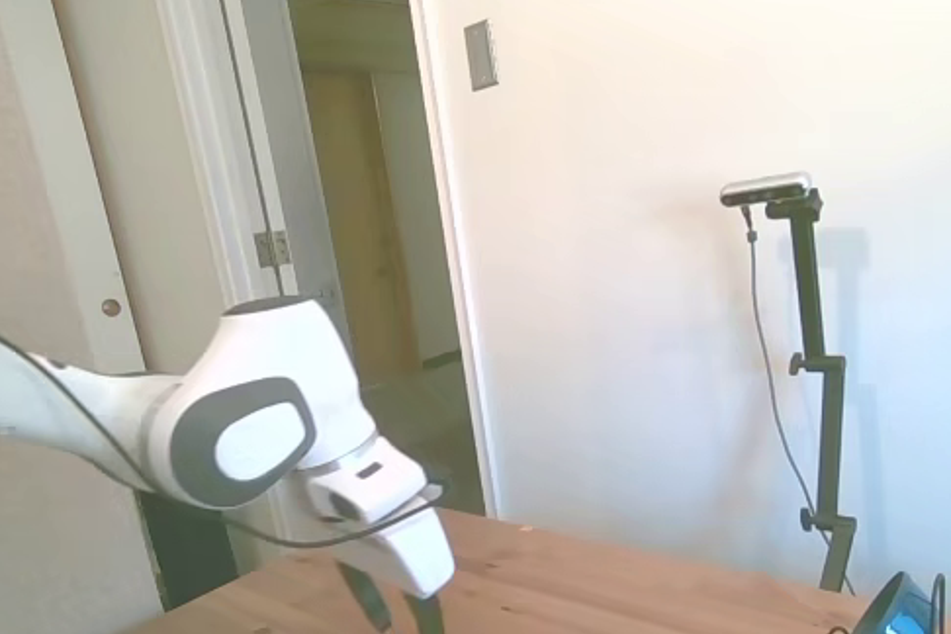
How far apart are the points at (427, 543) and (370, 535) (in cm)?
6.3
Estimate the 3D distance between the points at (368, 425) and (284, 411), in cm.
9.3
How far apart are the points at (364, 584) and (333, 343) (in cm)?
25.9
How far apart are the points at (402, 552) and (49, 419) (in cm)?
27.4
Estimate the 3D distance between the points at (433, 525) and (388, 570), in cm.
6.8
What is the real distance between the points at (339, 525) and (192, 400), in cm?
20.3
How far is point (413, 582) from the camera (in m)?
0.628
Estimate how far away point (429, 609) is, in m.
0.679
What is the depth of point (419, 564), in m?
0.614
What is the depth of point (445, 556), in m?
0.630
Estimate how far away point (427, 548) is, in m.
0.619
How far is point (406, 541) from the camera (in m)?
0.607
